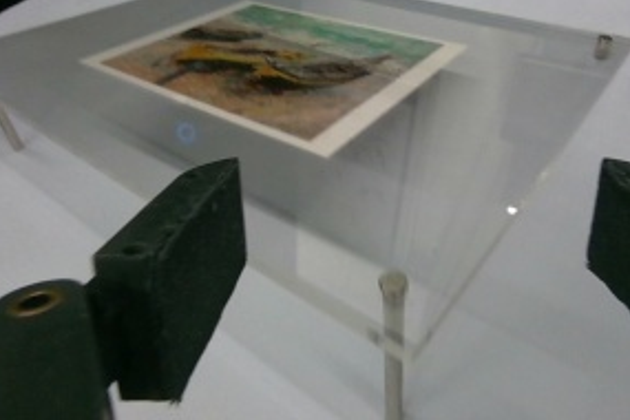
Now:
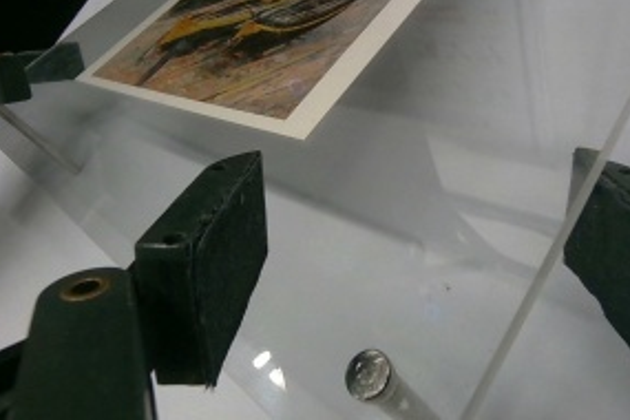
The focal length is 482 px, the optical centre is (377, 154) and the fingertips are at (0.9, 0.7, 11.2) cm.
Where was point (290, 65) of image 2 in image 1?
[308, 106]
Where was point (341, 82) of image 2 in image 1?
[352, 129]
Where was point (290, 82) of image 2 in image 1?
[310, 118]
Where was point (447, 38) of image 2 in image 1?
[417, 126]
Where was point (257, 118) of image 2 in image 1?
[285, 135]
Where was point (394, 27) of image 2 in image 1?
[389, 105]
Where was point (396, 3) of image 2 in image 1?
[391, 89]
